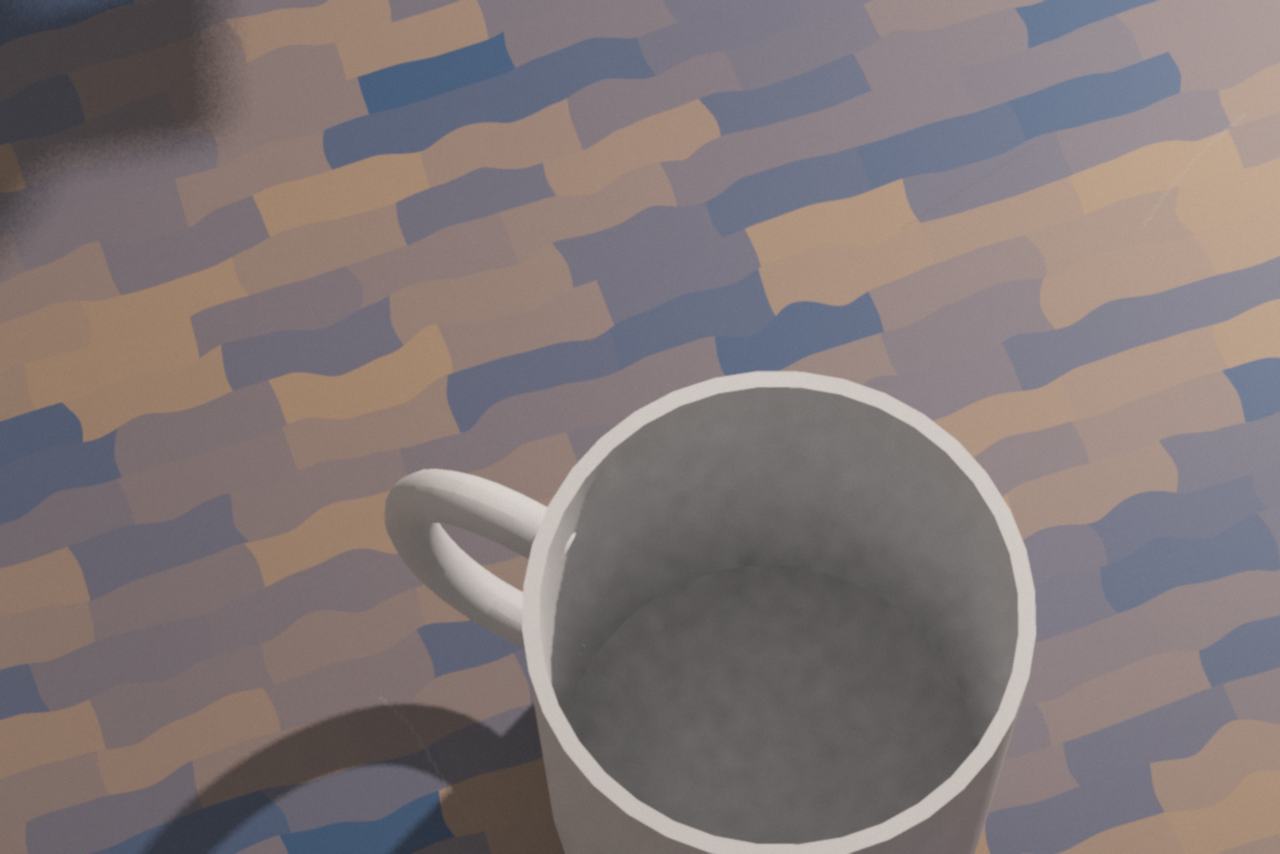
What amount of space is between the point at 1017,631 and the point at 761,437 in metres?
0.07

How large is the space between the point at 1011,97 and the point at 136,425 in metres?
0.20

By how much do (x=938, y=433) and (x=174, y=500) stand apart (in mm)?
188

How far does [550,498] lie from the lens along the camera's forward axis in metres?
0.74

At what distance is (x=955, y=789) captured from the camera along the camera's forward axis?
1.980ft

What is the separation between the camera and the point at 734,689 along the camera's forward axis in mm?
717

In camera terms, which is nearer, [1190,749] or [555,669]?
[555,669]

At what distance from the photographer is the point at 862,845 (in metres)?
0.60

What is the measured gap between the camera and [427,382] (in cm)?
74.6

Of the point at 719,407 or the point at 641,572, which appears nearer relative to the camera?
the point at 719,407

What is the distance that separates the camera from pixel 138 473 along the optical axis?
740mm

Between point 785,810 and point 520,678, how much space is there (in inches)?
2.41

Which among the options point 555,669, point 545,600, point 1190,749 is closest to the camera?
point 545,600

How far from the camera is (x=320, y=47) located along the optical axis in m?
0.77

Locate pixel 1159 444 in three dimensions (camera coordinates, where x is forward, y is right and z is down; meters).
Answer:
(0.738, 0.109, 0.004)

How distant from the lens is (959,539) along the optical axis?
2.144ft

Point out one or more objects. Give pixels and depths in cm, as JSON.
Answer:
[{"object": "mug", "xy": [754, 622], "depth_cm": 72.1}]

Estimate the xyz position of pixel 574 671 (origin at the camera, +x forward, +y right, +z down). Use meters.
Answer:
(0.704, -0.013, 0.049)
